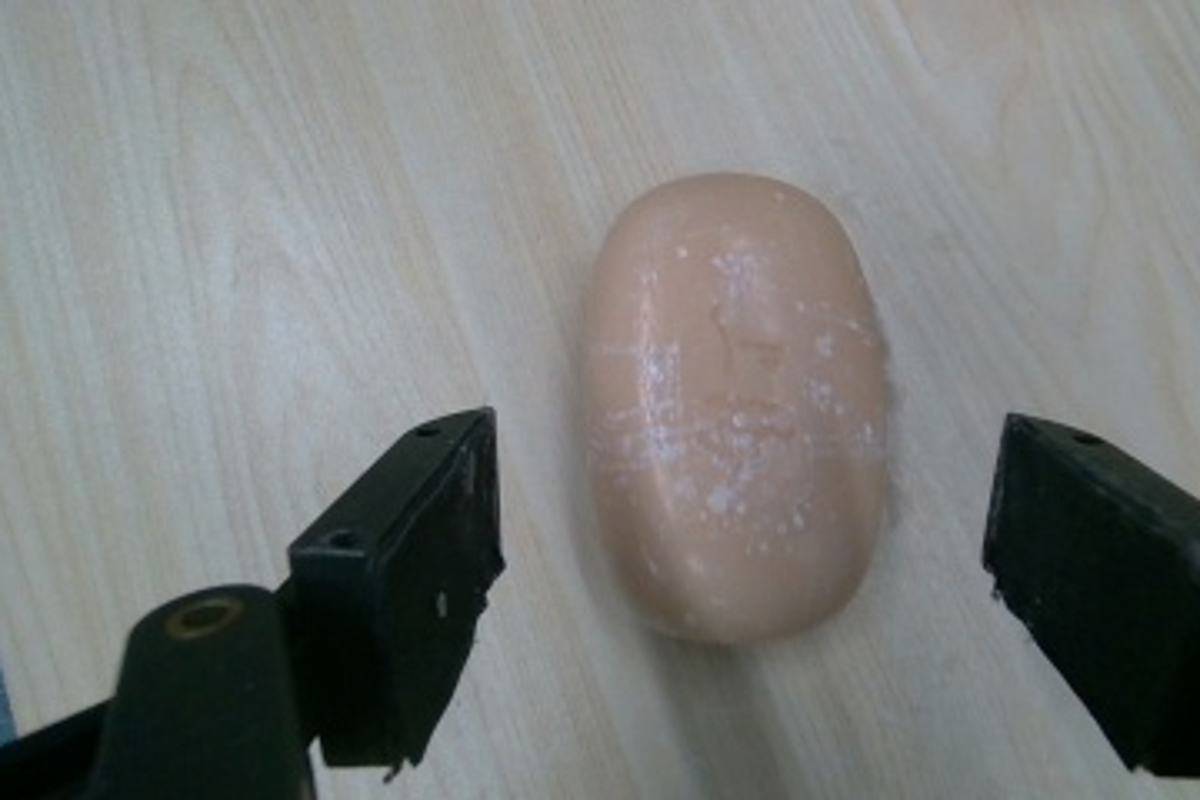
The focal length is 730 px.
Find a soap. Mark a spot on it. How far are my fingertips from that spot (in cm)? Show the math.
Where the fingertips would meet: pixel (729, 441), depth ≈ 11.2 cm
Soap: pixel (735, 401), depth ≈ 13.1 cm
Ahead = object depth - fingertip depth = 13.1 - 11.2 = 1.9 cm
Right of the fingertips ≈ 0.2 cm
Down from the fingertips ≈ -0.6 cm
Total distance = √(ahead² + right² + down²) = √(1.9² + 0.2² + (-0.6)²) = 2.0 cm
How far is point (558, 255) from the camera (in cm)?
16.1
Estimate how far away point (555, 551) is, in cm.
15.1
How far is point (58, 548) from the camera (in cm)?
14.6
